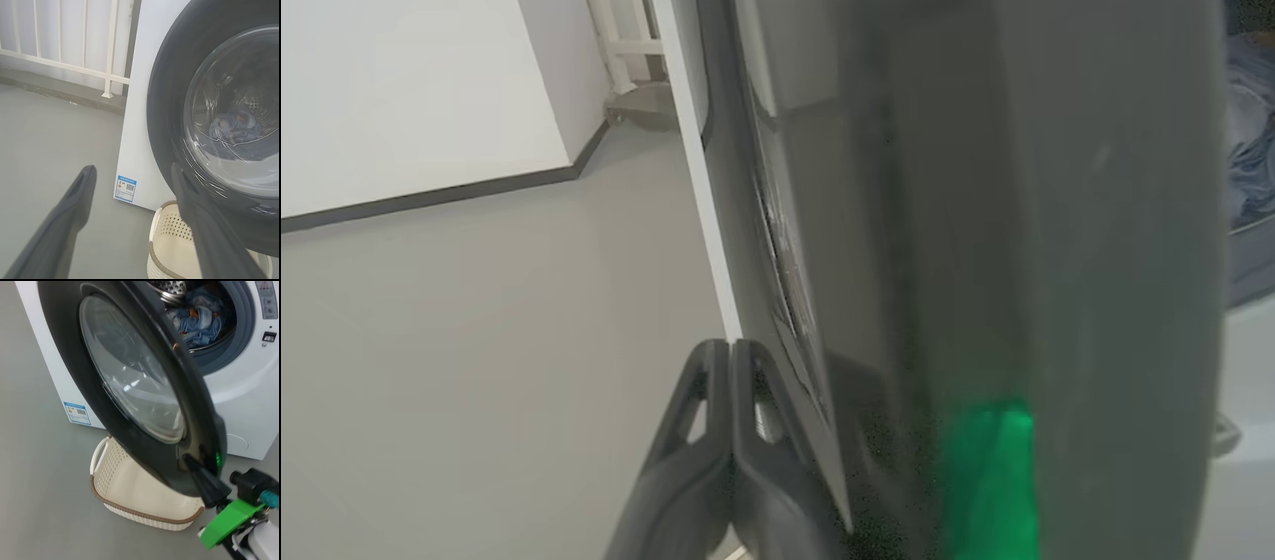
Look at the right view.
<question>What's the as-the-crow-flies distance from point (1269, 486) to point (1239, 426), in metres? No need to be exact.</question>
<answer>0.03 metres</answer>
<question>How far does the camera sit from point (1269, 486), in metres? No need to be exact.</question>
<answer>0.34 metres</answer>
<question>Which is nearer to us in this shot, point (529, 469) or point (458, 401)?</question>
<answer>point (529, 469)</answer>
<question>Depth to point (573, 381), please. Use metres. No need to be exact.</question>
<answer>0.87 metres</answer>
<question>How far away does point (487, 165) sit from the point where this was shot, in metres? No need to be exact.</question>
<answer>1.52 metres</answer>
<question>How far away does point (1239, 426) sit from the point where this was shot, in metres? No need to be exact.</question>
<answer>0.35 metres</answer>
<question>In three-dimensional space, how far apart are point (487, 165) and point (573, 381), in metres? No need to be exact.</question>
<answer>0.89 metres</answer>
